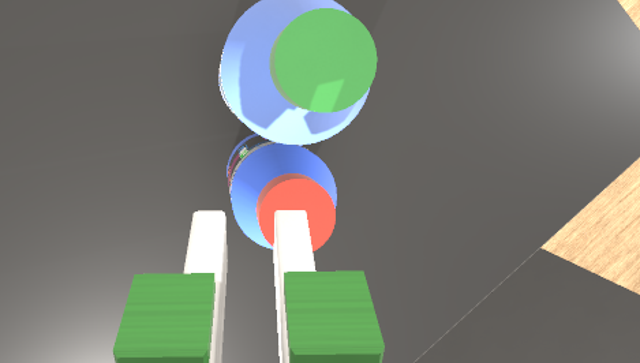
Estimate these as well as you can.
Q: Kindly provide the distance between the spot at x=501, y=296 and the spot at x=592, y=77. [cm]
A: approximately 61.4 centimeters
Q: Check whether the bottle at pixel x=280, y=189 lies at a greater depth than the spot at x=453, y=8. True or false?
A: false
Q: What's farther from the viewpoint: the spot at x=591, y=205 or the spot at x=88, y=15?
A: the spot at x=591, y=205
Q: I'd like the distance from the camera to the spot at x=438, y=74. [cm]
A: approximately 30.8 centimeters
Q: Please tell me whether the spot at x=592, y=77 or the spot at x=501, y=296 is farther from the camera.
A: the spot at x=501, y=296
Q: Estimate how far from the lens the spot at x=493, y=320 is. [cm]
A: approximately 85.0 centimeters
Q: In the actual world, the bottle at pixel x=280, y=189 is how far from the spot at x=438, y=74 (cm)?
A: approximately 16.6 centimeters
Q: Work out how far the spot at x=493, y=320 is from the spot at x=453, y=8. [cm]
A: approximately 66.4 centimeters
